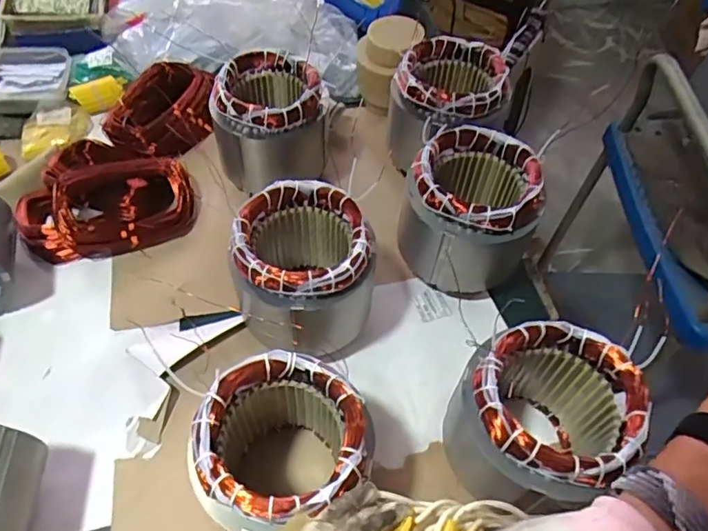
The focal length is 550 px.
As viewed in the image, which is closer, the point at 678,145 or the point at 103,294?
the point at 103,294

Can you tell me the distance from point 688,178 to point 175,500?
104.3cm

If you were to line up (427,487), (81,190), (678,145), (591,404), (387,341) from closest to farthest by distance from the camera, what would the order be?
1. (591,404)
2. (427,487)
3. (387,341)
4. (81,190)
5. (678,145)

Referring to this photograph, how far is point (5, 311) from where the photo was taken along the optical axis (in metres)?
0.681

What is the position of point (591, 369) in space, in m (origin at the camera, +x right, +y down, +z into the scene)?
(0.216, 0.095, 0.521)

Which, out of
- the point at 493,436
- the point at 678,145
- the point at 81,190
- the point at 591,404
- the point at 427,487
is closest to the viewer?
the point at 493,436

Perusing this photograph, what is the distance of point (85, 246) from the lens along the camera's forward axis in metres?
0.717

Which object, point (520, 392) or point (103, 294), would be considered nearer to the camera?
point (520, 392)

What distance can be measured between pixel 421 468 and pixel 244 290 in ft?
0.885

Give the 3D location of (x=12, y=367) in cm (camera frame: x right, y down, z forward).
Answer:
(-41.3, 12.4, 63.8)

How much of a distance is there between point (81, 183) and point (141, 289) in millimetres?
189

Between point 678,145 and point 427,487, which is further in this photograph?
point 678,145

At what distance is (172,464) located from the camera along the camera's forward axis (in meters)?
0.574

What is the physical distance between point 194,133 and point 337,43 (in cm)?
29.9

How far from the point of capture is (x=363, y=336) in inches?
26.32

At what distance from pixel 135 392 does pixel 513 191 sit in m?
0.504

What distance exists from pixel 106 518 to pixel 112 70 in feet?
2.360

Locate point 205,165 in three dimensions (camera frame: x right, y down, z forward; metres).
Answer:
(-0.238, -0.159, 0.865)

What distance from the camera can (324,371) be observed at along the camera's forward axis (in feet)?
1.545

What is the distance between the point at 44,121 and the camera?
0.855 metres

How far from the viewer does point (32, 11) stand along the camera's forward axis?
96.3 cm

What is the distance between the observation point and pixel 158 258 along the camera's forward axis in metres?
0.741

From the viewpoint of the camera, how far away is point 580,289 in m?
1.468
